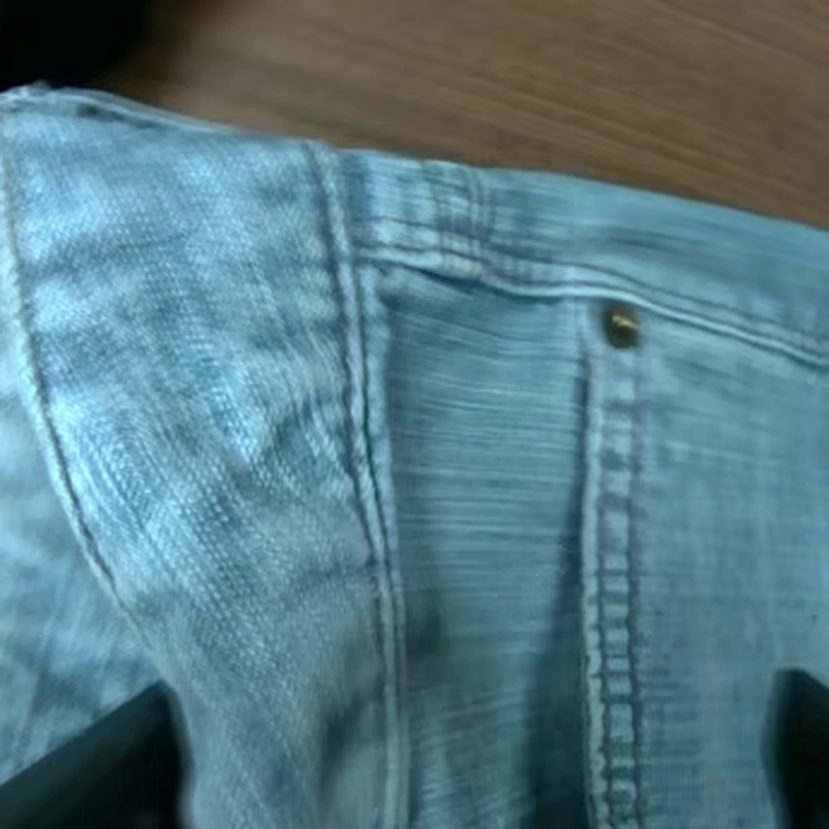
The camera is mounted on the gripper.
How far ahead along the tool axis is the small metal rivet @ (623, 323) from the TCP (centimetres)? 10.2 centimetres
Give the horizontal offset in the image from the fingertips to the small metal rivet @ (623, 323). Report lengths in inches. right by 1.2 inches
